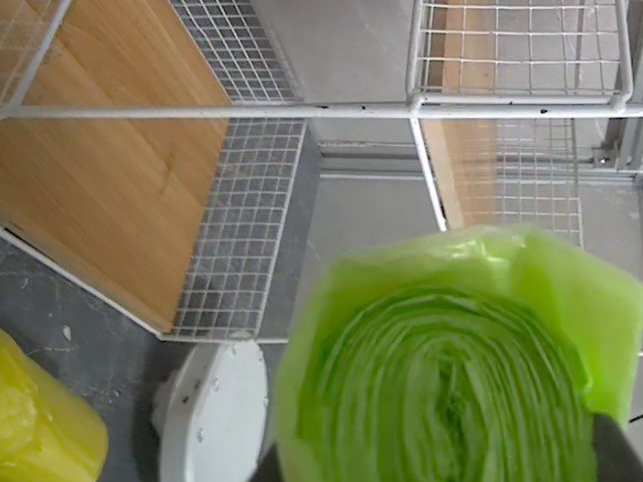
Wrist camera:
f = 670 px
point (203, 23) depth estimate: 22.6 in
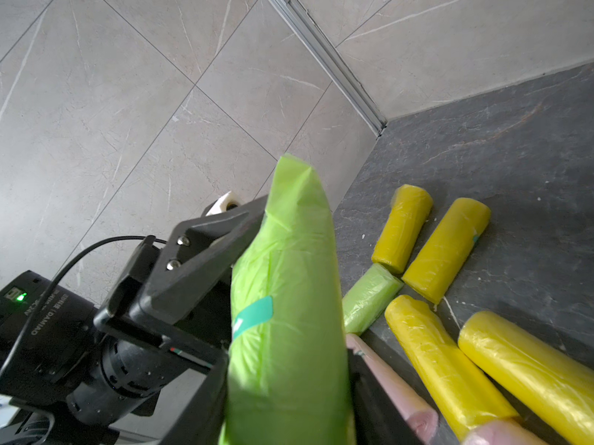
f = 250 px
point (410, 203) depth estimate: 15.9 in
